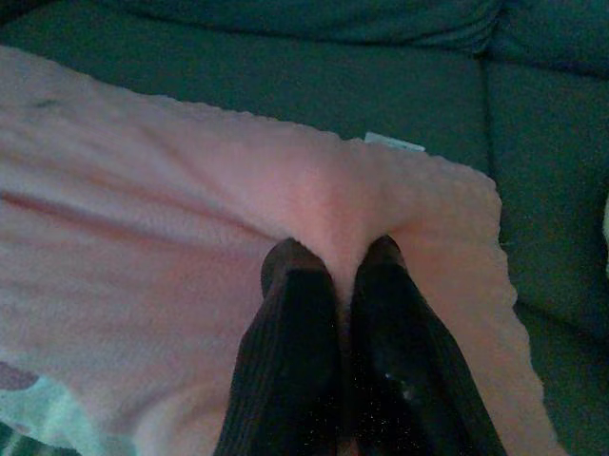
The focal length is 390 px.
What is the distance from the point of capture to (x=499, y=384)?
0.312 feet

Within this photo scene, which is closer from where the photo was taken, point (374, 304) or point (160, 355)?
point (374, 304)

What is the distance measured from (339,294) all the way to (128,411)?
2.14 inches

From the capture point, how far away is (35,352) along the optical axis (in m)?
0.09

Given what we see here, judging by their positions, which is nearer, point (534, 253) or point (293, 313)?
point (293, 313)

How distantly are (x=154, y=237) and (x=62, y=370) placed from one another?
0.129 ft

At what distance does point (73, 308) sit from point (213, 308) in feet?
0.12

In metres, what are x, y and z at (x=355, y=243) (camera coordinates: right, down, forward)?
(0.010, 0.004, 0.077)

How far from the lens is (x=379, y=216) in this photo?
0.293 ft

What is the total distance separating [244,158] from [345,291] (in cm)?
5.5

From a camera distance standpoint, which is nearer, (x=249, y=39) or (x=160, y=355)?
(x=160, y=355)

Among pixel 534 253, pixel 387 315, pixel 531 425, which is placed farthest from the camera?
pixel 534 253

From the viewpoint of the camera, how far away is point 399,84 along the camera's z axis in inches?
13.30

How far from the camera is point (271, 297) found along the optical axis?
6.9cm

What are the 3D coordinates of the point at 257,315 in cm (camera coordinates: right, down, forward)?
(-0.8, 1.7, 6.9)

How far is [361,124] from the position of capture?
30.7 cm

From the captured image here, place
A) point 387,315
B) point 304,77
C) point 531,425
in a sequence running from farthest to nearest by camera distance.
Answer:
point 304,77
point 531,425
point 387,315

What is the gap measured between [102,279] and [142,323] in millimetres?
19

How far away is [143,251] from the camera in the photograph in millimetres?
107

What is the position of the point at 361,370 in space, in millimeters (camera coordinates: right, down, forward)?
(10, 25, 65)

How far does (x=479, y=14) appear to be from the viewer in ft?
1.17

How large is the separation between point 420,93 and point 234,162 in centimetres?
26.9

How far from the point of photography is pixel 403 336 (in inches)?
2.40
